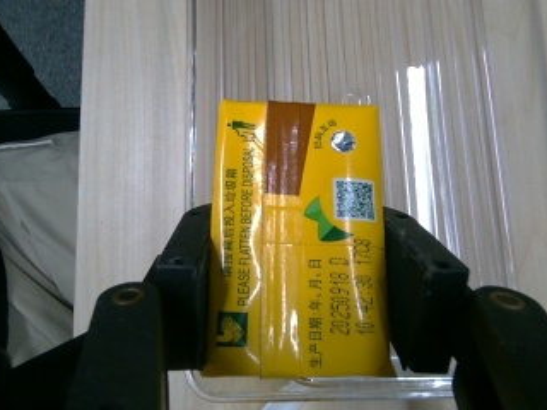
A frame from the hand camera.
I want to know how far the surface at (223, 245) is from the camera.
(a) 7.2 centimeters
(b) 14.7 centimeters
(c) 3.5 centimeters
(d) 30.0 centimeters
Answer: (a) 7.2 centimeters
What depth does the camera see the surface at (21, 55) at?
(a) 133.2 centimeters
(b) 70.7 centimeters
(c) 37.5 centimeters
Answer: (c) 37.5 centimeters
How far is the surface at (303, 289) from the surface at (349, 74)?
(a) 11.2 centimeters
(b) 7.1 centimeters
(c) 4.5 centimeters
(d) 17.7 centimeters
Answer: (d) 17.7 centimeters
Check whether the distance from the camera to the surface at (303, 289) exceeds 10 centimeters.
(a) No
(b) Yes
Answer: (a) No
